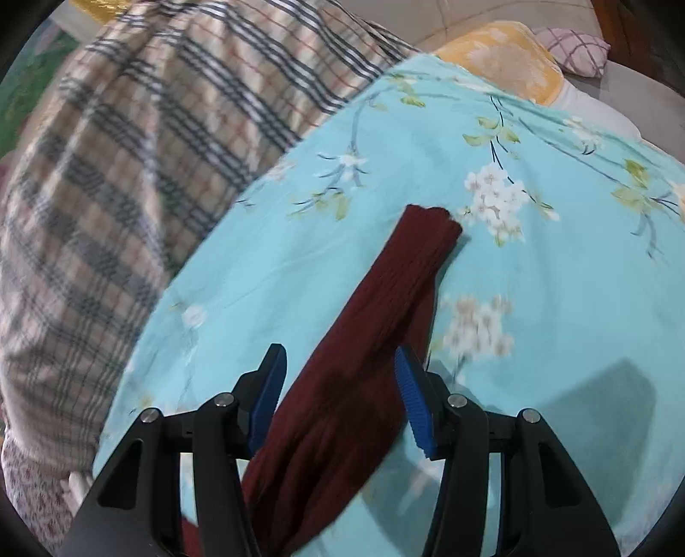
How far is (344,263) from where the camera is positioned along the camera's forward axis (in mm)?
196

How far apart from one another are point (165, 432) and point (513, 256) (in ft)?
0.587

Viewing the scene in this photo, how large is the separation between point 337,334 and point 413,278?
0.055 meters

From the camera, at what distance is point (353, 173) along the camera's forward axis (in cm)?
22.9

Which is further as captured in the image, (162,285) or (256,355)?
(162,285)

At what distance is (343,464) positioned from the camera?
0.379 ft

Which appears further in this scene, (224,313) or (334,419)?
(224,313)

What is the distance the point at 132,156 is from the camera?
23.7 centimetres

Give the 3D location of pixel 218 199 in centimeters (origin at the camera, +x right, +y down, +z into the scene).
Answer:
(-15.7, -10.8, 30.5)

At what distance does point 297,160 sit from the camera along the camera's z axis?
0.278 meters

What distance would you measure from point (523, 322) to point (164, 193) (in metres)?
0.385

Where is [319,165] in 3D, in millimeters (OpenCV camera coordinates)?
(-21, -123, 257)

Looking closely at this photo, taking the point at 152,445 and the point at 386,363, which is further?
the point at 386,363

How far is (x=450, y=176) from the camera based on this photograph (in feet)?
0.579

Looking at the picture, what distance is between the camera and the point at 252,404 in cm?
7.2

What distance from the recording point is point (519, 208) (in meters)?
0.136

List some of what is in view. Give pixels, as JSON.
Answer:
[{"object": "yellow pillow", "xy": [501, 60]}]

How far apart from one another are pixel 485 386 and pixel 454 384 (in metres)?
0.017
